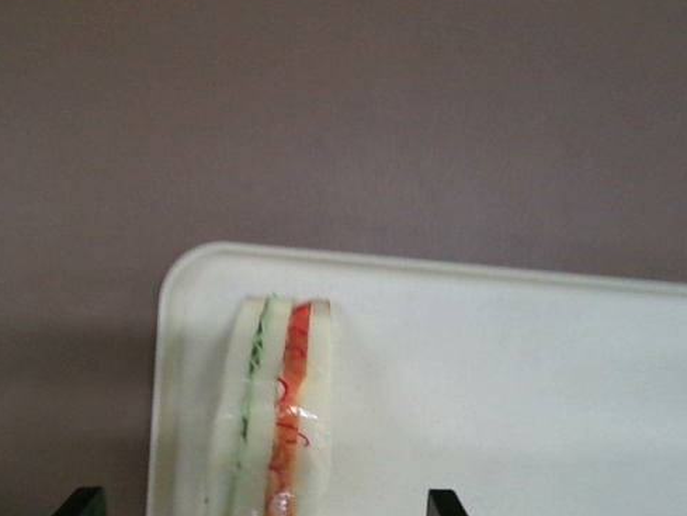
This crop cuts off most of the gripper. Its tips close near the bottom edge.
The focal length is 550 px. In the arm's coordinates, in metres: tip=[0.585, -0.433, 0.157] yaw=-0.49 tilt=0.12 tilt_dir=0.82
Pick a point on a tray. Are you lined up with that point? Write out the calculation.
Tray: at (533, 401)
Where the gripper would land: (278, 427)
Error right in the image: about 0.145 m
Error up in the image: about -0.001 m
Image right, in the arm's axes = (cos(yaw), sin(yaw)) = (cos(-0.49), sin(-0.49)) = (0.882, -0.471)
Image up, in the arm's axes = (-sin(yaw), cos(yaw)) = (0.471, 0.882)
Move = error right * image right + error up * image up = 0.145 * (0.882, -0.471) + (-0.001) * (0.471, 0.882) = (0.127, -0.069) m
New position = tip + move = (0.585, -0.433) + (0.127, -0.069) = (0.712, -0.502) m
Length of the move = sqrt(0.127^2 + (-0.069)^2) = 0.145 m
Lined up (within 0.02 m)? 0.145 >= 0.02, so no
